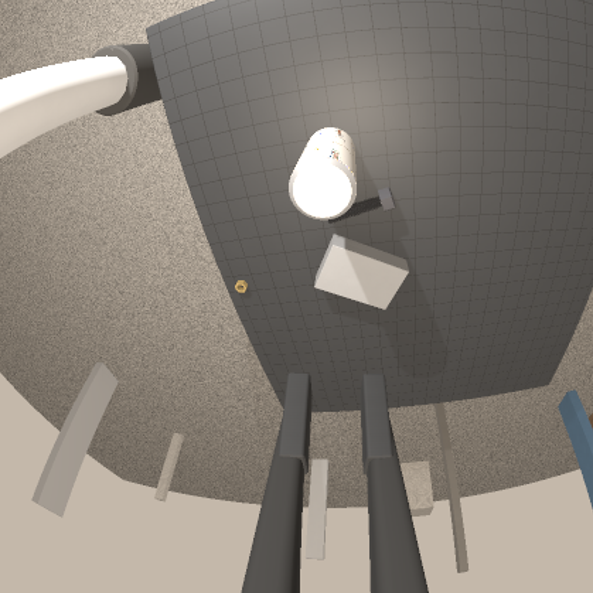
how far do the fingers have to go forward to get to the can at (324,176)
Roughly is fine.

Roughly 17 centimetres

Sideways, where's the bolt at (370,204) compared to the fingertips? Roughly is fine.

4 centimetres to the right

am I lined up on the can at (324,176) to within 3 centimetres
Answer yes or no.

Yes

